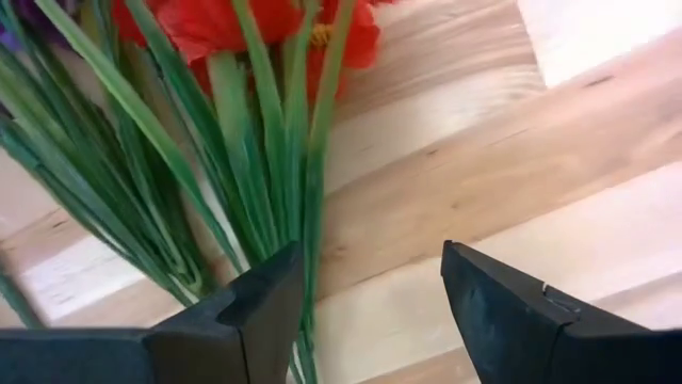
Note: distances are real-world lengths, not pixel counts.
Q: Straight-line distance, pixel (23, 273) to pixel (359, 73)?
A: 179 mm
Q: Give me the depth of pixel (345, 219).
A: 139 mm
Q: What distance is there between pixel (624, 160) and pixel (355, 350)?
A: 131 mm
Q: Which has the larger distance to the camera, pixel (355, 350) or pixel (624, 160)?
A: Pixel (355, 350)
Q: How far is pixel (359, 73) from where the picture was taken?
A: 123 mm
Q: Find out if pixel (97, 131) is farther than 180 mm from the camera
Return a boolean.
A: False
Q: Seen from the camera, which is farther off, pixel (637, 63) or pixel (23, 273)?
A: Pixel (23, 273)
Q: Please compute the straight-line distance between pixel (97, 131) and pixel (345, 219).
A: 96 mm
